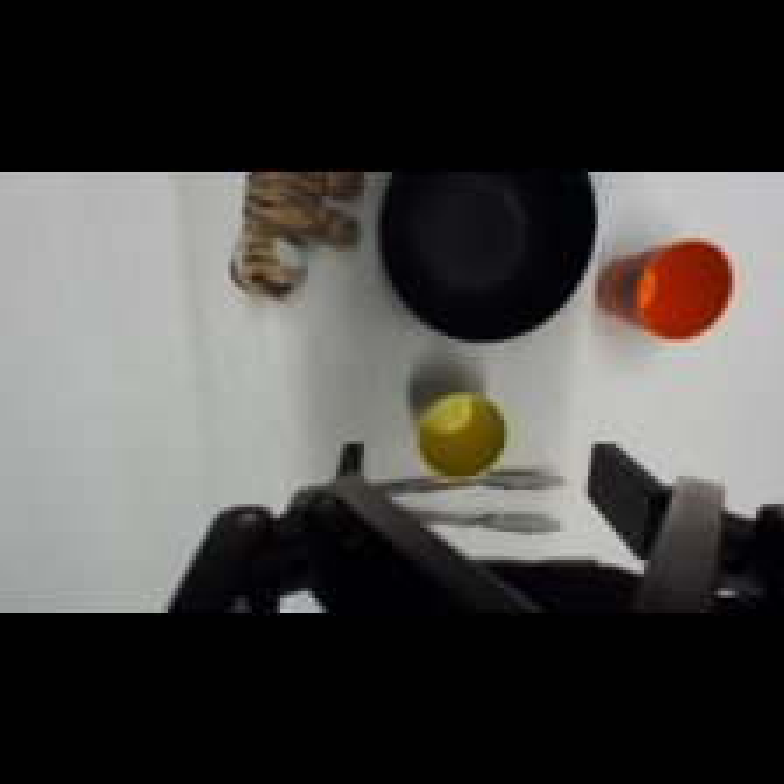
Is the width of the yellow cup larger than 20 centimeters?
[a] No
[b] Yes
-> [a] No
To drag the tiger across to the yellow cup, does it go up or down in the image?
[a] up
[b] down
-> [b] down
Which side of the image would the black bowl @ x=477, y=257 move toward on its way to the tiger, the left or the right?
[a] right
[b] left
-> [b] left
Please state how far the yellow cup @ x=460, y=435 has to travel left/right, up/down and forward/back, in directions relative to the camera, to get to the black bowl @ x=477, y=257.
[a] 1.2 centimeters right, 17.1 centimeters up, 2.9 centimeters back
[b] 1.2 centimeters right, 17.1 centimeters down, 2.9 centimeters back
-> [a] 1.2 centimeters right, 17.1 centimeters up, 2.9 centimeters back
